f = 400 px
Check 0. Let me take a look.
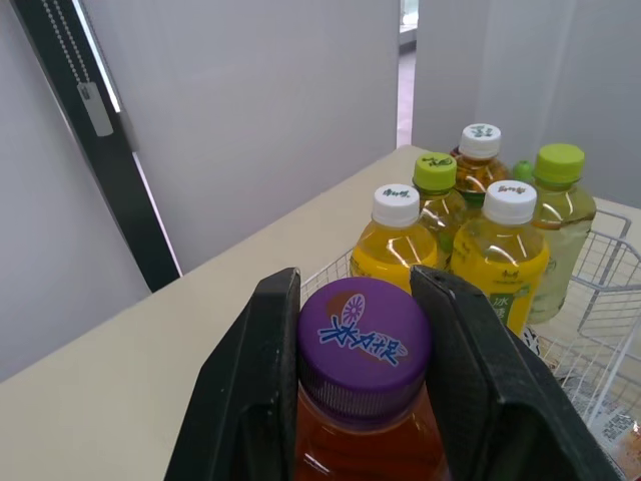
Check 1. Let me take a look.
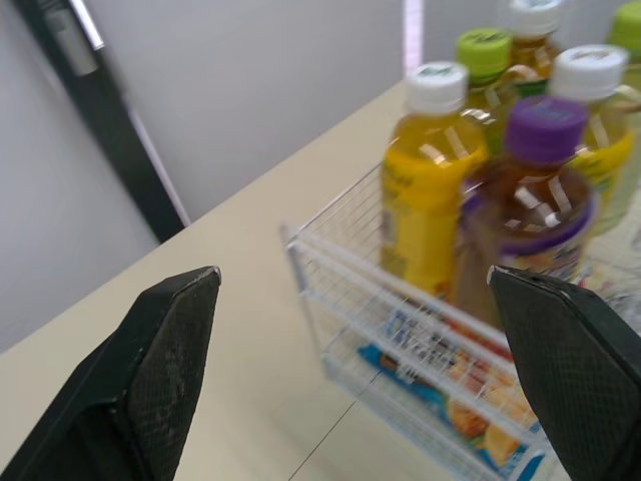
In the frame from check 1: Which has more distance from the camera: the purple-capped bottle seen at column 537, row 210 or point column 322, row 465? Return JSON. {"answer": "point column 322, row 465"}
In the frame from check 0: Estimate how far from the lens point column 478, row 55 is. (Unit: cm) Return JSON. {"answer_cm": 91.1}
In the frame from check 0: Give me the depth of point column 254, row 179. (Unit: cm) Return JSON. {"answer_cm": 85.6}
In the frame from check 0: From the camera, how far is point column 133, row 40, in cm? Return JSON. {"answer_cm": 58.7}
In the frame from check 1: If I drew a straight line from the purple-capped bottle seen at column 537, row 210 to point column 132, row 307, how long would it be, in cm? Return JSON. {"answer_cm": 17.7}
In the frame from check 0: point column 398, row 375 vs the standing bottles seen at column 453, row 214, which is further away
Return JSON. {"answer": "standing bottles seen at column 453, row 214"}
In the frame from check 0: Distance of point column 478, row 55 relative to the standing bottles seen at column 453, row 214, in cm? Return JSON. {"answer_cm": 78.1}
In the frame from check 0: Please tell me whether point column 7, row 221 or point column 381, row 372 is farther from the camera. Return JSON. {"answer": "point column 7, row 221"}
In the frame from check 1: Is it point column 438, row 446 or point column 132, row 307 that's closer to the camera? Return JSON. {"answer": "point column 132, row 307"}
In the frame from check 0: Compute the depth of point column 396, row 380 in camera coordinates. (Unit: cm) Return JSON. {"answer_cm": 7.2}
